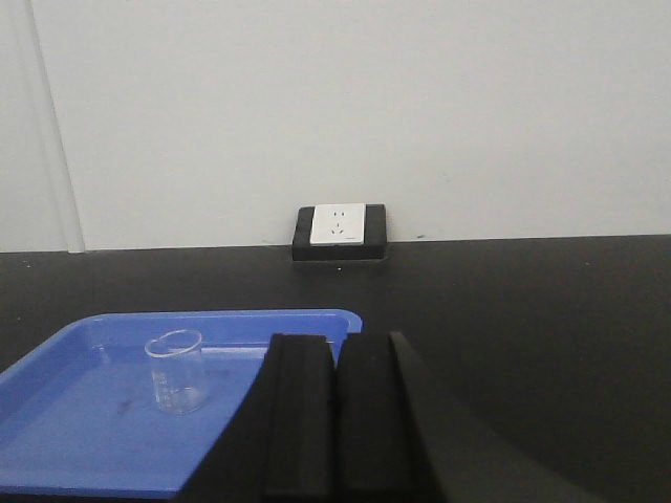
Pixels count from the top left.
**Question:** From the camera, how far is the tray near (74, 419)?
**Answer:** Close to 45 cm.

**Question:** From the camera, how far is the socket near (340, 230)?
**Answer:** Close to 83 cm.

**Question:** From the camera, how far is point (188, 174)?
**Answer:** Close to 90 cm.

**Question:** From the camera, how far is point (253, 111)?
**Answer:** Close to 86 cm.

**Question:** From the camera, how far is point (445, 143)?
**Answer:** Close to 83 cm.

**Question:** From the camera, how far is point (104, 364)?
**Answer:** Close to 54 cm.

